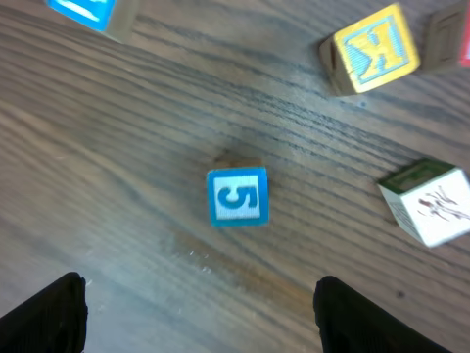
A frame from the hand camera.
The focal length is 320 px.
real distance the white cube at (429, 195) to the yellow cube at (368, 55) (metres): 0.073
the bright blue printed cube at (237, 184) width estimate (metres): 0.030
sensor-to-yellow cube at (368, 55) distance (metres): 0.142
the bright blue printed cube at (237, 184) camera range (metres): 0.161
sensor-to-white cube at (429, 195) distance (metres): 0.152
